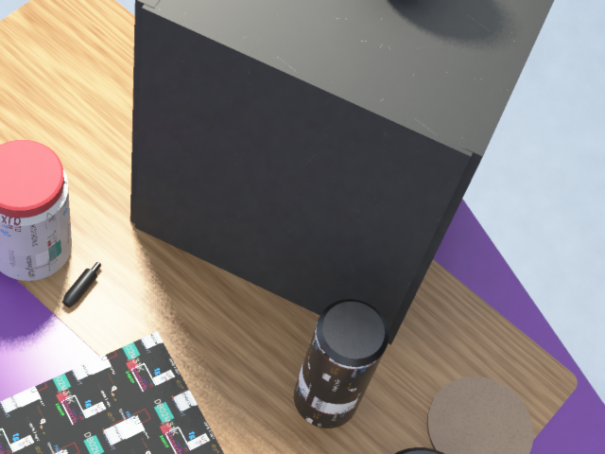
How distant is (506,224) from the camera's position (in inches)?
79.69

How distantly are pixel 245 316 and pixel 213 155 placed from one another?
17.4cm

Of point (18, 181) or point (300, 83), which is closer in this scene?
point (300, 83)

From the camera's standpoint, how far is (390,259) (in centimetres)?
88.6

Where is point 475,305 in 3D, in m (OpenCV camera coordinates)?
(0.150, 0.067, 1.029)

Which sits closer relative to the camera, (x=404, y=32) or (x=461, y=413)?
(x=404, y=32)

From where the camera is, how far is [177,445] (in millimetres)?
917

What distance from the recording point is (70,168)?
3.417ft

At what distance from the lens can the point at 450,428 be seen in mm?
964

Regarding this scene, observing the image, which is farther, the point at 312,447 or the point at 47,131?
the point at 47,131

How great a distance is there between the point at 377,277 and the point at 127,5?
4.466 ft

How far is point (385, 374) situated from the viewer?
0.985 m

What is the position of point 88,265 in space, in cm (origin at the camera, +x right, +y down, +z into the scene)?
(-17.9, 3.2, 99.7)

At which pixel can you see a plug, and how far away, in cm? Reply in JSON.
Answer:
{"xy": [81, 286], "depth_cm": 97.4}

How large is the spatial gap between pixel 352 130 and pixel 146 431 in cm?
30.3

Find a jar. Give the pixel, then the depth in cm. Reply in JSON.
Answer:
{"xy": [33, 211], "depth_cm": 89.0}

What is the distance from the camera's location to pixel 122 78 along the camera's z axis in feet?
3.599

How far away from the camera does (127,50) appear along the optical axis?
1113 mm

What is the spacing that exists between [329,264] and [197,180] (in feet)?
0.400
